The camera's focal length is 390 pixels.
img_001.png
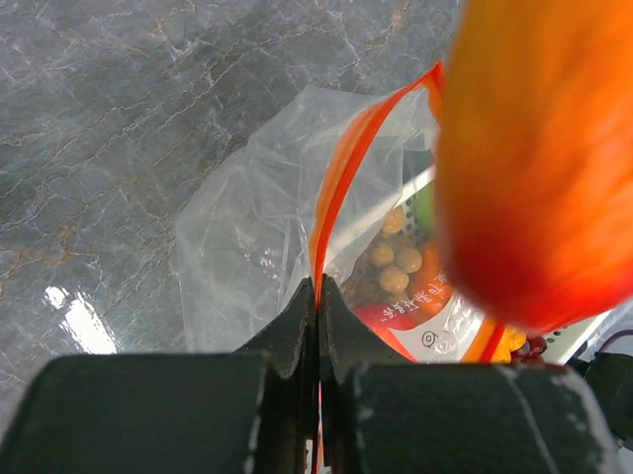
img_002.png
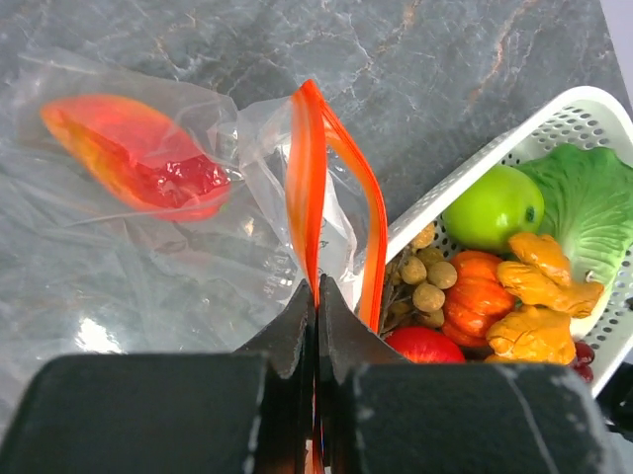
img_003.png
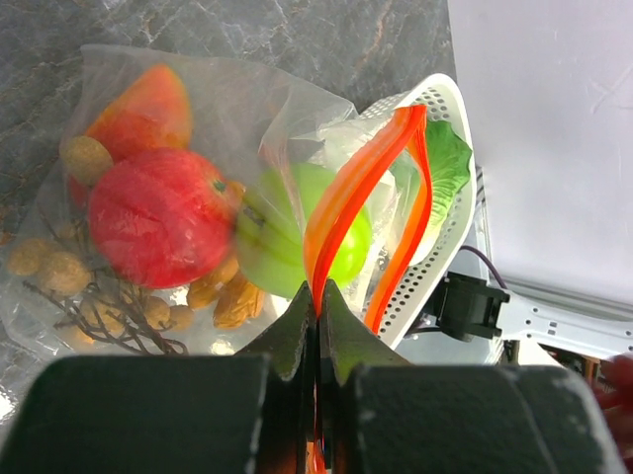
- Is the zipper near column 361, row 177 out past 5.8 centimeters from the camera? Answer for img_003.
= yes
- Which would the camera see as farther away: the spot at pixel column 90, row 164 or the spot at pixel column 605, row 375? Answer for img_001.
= spot at pixel column 605, row 375
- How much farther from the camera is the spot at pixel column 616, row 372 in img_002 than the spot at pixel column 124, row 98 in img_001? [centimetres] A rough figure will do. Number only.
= 10
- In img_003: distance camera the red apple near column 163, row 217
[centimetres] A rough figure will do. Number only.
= 22
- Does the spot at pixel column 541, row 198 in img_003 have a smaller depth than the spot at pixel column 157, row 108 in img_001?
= no
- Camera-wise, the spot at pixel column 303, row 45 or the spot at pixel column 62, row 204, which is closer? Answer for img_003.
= spot at pixel column 62, row 204
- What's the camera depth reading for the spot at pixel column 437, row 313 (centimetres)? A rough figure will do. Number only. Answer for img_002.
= 30
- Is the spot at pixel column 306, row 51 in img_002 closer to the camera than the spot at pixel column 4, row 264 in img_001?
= no
